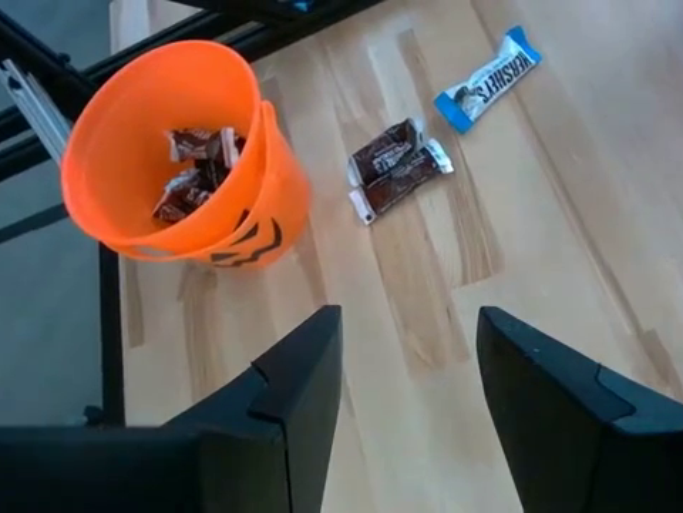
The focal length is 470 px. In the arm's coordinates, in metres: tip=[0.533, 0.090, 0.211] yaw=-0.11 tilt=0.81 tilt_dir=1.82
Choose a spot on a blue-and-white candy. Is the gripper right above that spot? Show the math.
Blue-and-white candy: at (493, 80)
Spot straight below the gripper: (507, 402)
Error right in the picture ≈ 0.014 m (measured parallel to the ground, though from here the point appears left of the landing spot)
Error up in the picture ≈ 0.226 m
Picture right, in the arm's axes = (cos(yaw), sin(yaw)) = (cos(-0.11), sin(-0.11)) = (0.994, -0.110)
Picture up, in the arm's axes = (-sin(yaw), cos(yaw)) = (0.110, 0.994)
Move = error right × picture right + error up × picture up = 0.014 × (0.994, -0.110) + 0.226 × (0.110, 0.994) = (0.039, 0.223) m
Target = tip + move = (0.533, 0.090) + (0.039, 0.223) = (0.572, 0.313) m
Distance to move = √(0.039² + 0.223²) = 0.226 m
Lined up (within 0.02 m)? 0.226 ≥ 0.02, so no
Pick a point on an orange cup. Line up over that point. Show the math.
Orange cup: at (225, 214)
Spot straight below the gripper: (507, 402)
Error right in the picture ≈ -0.143 m
Error up in the picture ≈ 0.101 m
Picture right, in the arm's axes = (cos(yaw), sin(yaw)) = (cos(-0.11), sin(-0.11)) = (0.994, -0.110)
Picture up, in the arm's axes = (-sin(yaw), cos(yaw)) = (0.110, 0.994)
Move = error right × picture right + error up × picture up = -0.143 × (0.994, -0.110) + 0.101 × (0.110, 0.994) = (-0.131, 0.116) m
Target = tip + move = (0.533, 0.090) + (-0.131, 0.116) = (0.402, 0.206) m
Distance to move = √((-0.131)² + 0.116²) = 0.175 m
Lined up before the move (within 0.02 m)? 0.175 ≥ 0.02, so no
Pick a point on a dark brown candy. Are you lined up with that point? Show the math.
Dark brown candy: at (397, 160)
Spot straight below the gripper: (507, 402)
Error right in the picture ≈ -0.063 m
Error up in the picture ≈ 0.174 m
Picture right, in the arm's axes = (cos(yaw), sin(yaw)) = (cos(-0.11), sin(-0.11)) = (0.994, -0.110)
Picture up, in the arm's axes = (-sin(yaw), cos(yaw)) = (0.110, 0.994)
Move = error right × picture right + error up × picture up = -0.063 × (0.994, -0.110) + 0.174 × (0.110, 0.994) = (-0.043, 0.180) m
Target = tip + move = (0.533, 0.090) + (-0.043, 0.180) = (0.490, 0.270) m
Distance to move = √((-0.043)² + 0.180²) = 0.185 m
Lined up (within 0.02 m)? 0.185 ≥ 0.02, so no
